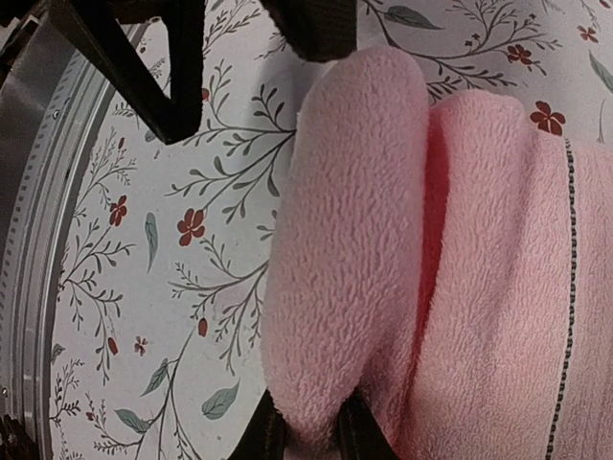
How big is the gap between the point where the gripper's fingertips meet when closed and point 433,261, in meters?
0.056

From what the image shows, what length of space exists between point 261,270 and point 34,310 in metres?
0.218

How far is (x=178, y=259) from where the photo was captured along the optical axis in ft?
0.492

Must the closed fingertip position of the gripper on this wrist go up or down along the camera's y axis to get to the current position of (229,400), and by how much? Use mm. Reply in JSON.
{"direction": "down", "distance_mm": 22}

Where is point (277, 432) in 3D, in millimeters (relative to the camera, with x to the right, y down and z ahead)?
(-7, 47, 65)

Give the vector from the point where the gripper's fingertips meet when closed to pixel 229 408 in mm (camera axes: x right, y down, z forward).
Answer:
(-36, 26, 32)

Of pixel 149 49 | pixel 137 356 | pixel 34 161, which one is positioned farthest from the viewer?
pixel 34 161

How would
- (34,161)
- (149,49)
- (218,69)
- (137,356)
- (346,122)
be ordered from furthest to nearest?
(34,161) > (149,49) > (218,69) > (137,356) > (346,122)

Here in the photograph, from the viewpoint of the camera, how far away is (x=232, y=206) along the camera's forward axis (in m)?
0.145

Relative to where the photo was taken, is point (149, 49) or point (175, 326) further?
point (149, 49)

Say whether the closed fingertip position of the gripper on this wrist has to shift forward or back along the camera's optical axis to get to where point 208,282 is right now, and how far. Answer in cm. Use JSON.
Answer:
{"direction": "forward", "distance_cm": 4.8}

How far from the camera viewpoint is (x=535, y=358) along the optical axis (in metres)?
0.083

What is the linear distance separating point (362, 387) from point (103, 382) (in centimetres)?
16.3

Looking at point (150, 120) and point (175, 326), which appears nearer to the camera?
point (150, 120)

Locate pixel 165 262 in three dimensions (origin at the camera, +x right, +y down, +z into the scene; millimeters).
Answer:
(-71, 17, 152)

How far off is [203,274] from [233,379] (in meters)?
0.049

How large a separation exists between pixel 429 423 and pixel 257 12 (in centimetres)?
22.6

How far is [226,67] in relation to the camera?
169 mm

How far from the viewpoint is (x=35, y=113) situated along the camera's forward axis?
271 millimetres

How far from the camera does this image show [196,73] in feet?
0.350

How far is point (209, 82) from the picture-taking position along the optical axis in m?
0.171

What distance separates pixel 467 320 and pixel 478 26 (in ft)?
0.444

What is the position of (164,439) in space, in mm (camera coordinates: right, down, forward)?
(-74, 108, 132)

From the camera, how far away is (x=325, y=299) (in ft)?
0.245

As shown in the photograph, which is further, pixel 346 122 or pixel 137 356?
pixel 137 356

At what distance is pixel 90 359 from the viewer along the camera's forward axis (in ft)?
0.527

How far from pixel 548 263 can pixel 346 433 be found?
3.26 inches
